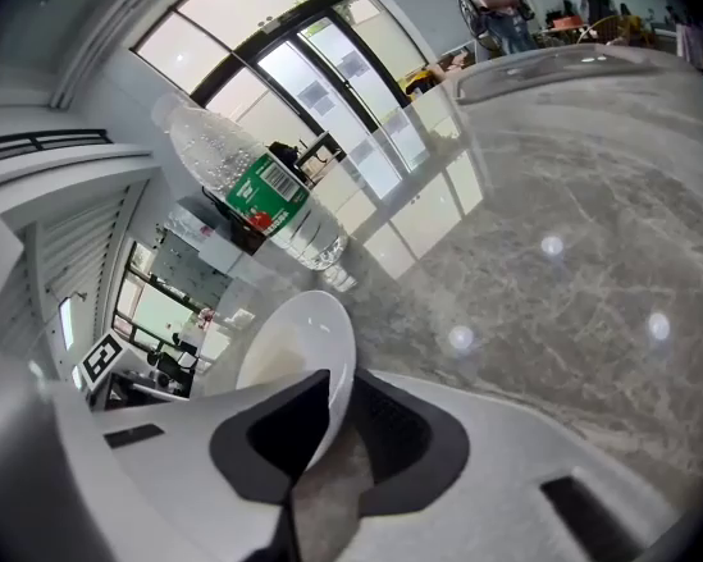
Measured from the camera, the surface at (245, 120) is 2.118 meters away.
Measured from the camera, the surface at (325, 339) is 0.146 meters away.
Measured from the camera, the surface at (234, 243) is 2.462 meters away.
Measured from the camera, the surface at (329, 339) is 0.144 meters away.
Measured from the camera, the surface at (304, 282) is 0.228 meters away.
